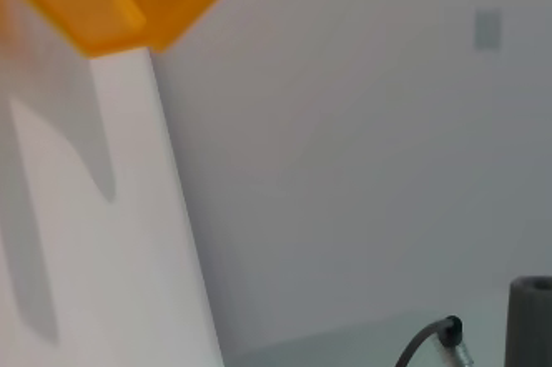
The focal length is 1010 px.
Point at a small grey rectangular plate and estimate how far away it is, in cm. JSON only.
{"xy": [487, 29], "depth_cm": 79.0}
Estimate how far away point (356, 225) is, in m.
0.80
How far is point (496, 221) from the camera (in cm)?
79.0
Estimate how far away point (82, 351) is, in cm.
44.5
